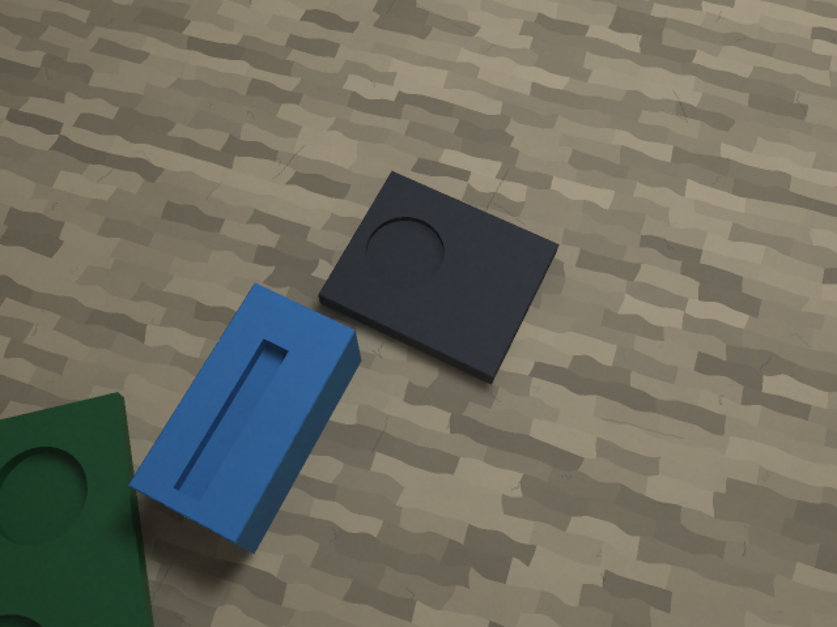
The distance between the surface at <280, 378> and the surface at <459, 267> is 9.5cm.
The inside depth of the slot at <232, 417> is 0.7cm.
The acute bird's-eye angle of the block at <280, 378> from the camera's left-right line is 63 deg.
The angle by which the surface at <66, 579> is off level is 0 deg.
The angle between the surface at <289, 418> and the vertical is 90 deg.
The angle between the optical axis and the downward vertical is 21 deg.
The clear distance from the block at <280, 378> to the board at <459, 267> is 1.5cm.
